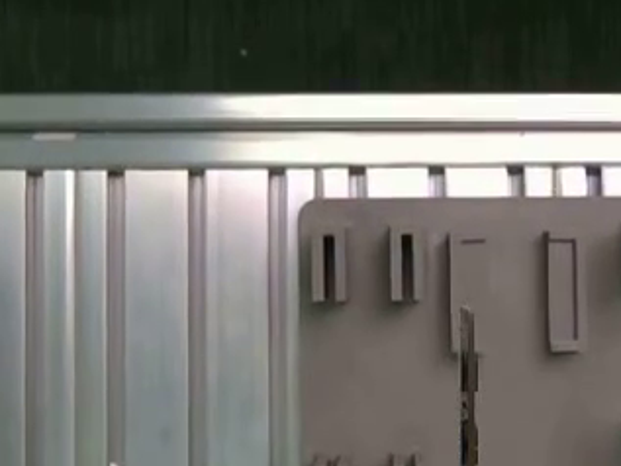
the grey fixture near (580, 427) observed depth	0.361 m.
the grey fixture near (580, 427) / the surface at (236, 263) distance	0.187 m.
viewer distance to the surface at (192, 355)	0.388 m.
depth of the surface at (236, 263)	0.389 m.
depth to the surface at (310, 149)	0.389 m.
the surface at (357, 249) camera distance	0.378 m.
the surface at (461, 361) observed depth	0.359 m.
